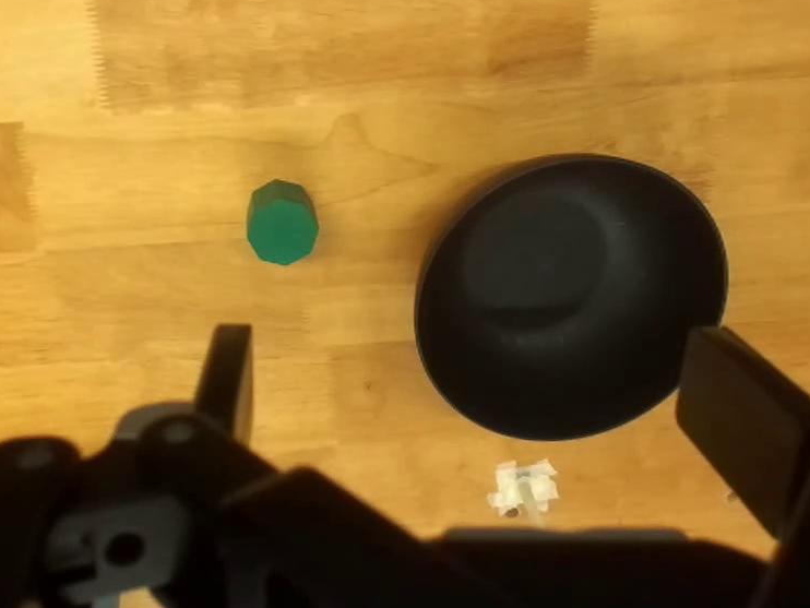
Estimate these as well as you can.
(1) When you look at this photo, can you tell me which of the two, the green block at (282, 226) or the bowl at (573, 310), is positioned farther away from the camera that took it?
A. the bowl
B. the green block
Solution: A. the bowl
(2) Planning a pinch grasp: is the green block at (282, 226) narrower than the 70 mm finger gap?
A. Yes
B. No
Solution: A. Yes
